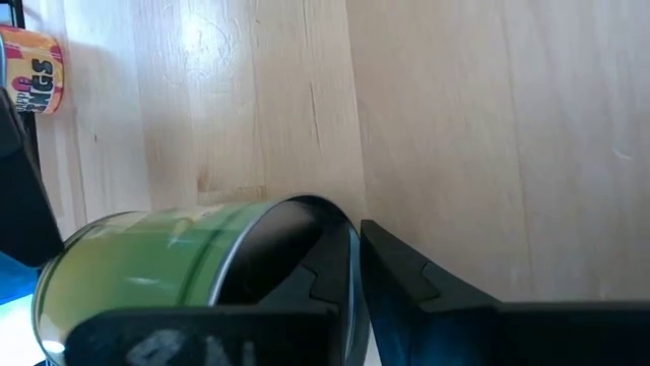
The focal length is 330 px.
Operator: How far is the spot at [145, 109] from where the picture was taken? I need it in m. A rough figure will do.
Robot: 0.21 m
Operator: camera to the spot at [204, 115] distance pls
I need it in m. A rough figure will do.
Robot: 0.17 m
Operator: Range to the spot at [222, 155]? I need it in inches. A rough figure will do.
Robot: 6 in
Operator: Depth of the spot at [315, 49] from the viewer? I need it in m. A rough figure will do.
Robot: 0.13 m
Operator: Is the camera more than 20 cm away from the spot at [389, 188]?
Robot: no
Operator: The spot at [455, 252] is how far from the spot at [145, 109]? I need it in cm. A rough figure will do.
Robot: 20 cm
